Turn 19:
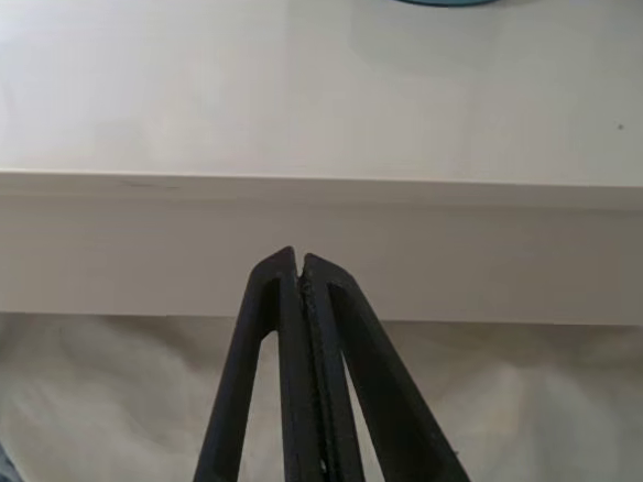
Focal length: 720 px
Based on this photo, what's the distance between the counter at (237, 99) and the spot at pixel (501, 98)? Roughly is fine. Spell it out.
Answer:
six inches
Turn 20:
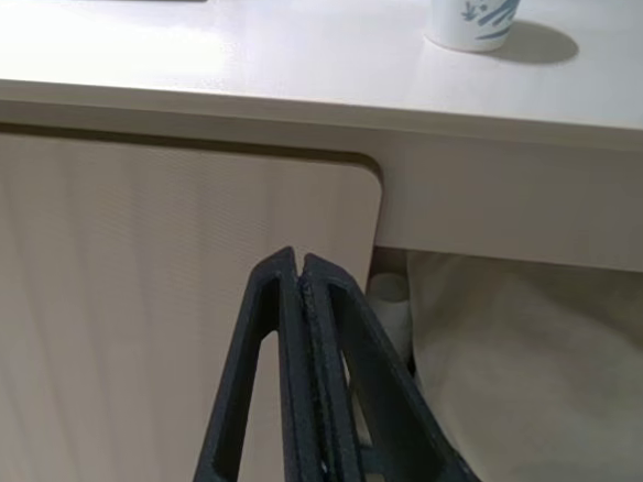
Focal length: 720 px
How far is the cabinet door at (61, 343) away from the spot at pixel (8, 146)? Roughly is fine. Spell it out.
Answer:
seven inches
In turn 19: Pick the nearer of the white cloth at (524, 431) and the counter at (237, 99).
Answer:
the counter
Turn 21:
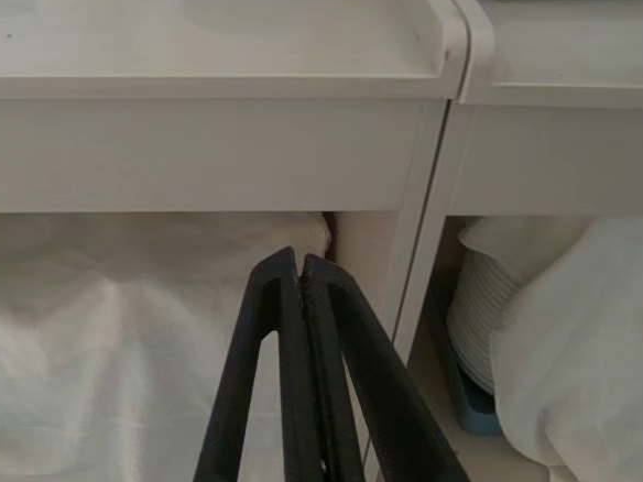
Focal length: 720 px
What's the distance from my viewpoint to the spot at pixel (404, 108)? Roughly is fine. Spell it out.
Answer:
eighteen inches
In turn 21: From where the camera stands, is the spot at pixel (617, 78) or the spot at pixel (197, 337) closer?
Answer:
the spot at pixel (617, 78)
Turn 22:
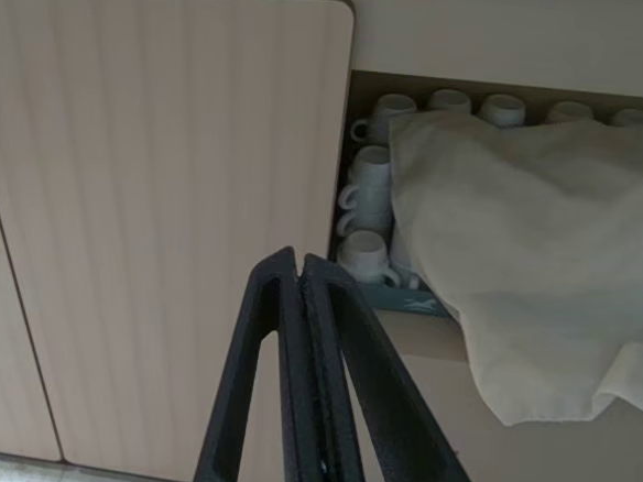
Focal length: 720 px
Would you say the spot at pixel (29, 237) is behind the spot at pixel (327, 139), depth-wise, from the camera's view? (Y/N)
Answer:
Y
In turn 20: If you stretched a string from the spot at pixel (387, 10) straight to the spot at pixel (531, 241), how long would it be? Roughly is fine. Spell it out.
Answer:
eight inches
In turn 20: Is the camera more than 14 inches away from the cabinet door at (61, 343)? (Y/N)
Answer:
Y
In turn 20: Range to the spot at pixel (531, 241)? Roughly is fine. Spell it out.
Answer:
nineteen inches
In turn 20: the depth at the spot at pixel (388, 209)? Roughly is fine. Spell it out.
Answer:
nineteen inches
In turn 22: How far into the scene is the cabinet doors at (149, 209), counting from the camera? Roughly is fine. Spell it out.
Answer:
thirty-two inches
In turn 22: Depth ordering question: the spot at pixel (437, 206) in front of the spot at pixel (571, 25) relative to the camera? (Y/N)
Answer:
N
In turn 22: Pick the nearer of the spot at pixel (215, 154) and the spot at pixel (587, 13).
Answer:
the spot at pixel (587, 13)
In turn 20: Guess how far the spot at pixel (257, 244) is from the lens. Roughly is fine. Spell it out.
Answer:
nineteen inches
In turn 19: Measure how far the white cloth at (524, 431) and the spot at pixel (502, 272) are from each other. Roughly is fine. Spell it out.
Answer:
twelve inches
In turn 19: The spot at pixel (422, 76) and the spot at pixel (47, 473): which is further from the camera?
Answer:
the spot at pixel (47, 473)
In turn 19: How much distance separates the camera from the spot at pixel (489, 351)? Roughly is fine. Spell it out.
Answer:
twenty-five inches
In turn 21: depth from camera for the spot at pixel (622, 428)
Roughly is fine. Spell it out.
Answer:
thirty-two inches
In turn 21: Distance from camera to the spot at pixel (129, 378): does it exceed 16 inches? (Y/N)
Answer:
Y
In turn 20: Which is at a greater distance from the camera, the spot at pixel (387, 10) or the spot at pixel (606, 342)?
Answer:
the spot at pixel (606, 342)
